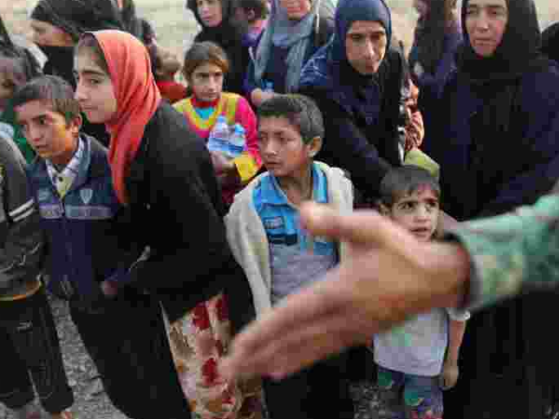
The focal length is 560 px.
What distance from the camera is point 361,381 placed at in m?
3.04

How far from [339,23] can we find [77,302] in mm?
1642

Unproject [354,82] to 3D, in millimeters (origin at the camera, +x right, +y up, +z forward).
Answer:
(339, 570, 2488)

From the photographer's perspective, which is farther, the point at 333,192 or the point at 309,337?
the point at 333,192

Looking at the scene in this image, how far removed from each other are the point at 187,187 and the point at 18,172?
820 mm

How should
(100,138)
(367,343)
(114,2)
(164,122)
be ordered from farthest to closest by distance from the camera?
(114,2) > (100,138) > (367,343) > (164,122)

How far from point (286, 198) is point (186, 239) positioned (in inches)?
16.0

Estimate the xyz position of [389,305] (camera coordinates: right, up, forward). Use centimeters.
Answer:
(15, -13, 76)

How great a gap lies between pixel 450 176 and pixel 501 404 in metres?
1.00

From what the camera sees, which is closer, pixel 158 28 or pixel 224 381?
pixel 224 381

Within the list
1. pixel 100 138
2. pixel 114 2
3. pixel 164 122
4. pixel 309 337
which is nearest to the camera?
pixel 309 337

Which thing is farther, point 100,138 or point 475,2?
point 100,138

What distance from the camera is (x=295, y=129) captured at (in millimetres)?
2121

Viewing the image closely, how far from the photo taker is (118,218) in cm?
219

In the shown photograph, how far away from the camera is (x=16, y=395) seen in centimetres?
280

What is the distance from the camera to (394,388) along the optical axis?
262 cm

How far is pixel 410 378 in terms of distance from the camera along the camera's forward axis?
2.25m

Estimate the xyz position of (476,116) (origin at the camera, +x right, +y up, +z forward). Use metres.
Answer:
(0.78, 0.37, 2.16)

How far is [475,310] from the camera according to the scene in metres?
2.26

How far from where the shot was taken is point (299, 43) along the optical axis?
129 inches

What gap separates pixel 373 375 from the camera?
2999 mm

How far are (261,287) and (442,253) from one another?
1.43m

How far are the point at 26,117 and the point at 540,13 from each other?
13338 millimetres
